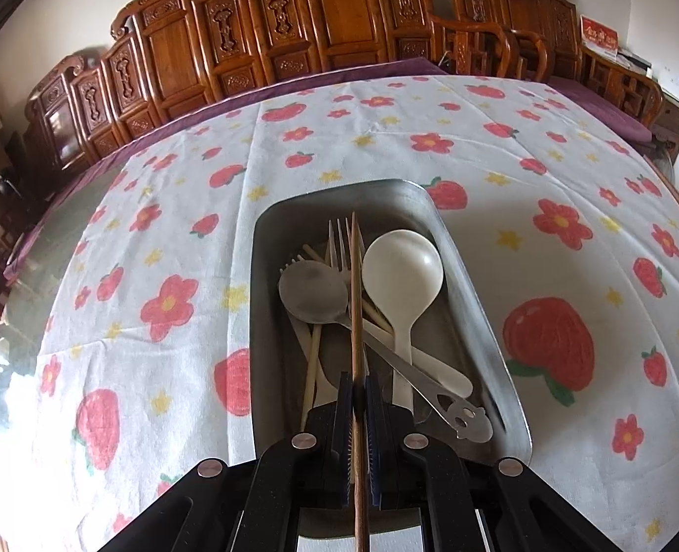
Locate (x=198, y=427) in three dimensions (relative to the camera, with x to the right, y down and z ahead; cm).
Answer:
(-10.0, 10.2, 17.5)

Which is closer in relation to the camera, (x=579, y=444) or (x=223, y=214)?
(x=579, y=444)

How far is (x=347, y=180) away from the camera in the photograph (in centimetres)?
30.8

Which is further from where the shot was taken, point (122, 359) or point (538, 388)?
point (122, 359)

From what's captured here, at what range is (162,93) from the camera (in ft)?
3.097

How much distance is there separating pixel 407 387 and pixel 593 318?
16.6cm

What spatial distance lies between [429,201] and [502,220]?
0.102m

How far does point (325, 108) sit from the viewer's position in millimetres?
450

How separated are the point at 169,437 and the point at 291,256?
16.9 cm

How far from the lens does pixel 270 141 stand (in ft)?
1.312

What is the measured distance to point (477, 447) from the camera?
0.143m

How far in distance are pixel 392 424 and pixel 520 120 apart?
0.496 metres

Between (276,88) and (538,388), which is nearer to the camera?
(538,388)

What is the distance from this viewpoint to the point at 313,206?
22.0 centimetres

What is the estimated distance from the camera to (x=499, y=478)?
54mm

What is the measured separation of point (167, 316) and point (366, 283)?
0.178 meters

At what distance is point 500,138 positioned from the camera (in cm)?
33.6

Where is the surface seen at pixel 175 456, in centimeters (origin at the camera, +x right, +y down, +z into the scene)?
(-11.9, 12.2, 16.3)

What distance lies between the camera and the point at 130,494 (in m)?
0.144

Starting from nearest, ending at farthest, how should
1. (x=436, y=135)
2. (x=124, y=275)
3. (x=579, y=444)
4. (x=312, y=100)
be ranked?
(x=579, y=444) < (x=124, y=275) < (x=436, y=135) < (x=312, y=100)

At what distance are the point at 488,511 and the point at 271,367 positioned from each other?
136mm

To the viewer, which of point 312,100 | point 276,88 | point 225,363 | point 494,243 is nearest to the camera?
point 225,363

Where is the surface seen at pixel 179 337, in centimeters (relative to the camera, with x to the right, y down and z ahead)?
(-13.3, 4.8, 22.3)
